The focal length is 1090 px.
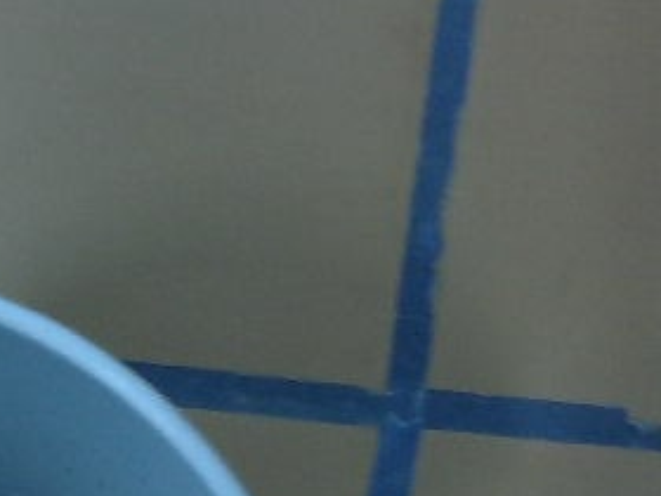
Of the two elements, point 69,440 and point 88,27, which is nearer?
point 69,440

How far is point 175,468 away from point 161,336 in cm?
8.6

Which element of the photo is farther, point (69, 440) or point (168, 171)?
point (168, 171)

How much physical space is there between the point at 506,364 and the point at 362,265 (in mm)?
42

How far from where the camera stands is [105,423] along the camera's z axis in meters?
0.181

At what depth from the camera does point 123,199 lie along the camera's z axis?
0.262 meters

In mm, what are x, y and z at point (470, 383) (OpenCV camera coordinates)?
(34, 33, 266)

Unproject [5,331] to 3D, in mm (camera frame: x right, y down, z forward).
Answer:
(-52, 13, 171)

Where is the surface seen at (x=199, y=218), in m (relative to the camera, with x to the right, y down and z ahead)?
(-0.032, -0.007, 0.263)

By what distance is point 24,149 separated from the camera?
260mm

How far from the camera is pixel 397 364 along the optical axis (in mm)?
264

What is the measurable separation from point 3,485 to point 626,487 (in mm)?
149

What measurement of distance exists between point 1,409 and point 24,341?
0.022m

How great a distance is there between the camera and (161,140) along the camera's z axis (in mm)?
263

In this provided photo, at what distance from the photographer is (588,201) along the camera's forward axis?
27.0 cm

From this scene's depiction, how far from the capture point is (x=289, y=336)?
263 millimetres

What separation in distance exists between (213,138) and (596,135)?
0.300ft

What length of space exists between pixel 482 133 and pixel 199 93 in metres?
0.068

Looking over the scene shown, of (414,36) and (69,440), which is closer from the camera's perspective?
(69,440)

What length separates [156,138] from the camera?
0.863 ft

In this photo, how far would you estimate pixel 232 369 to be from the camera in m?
0.261
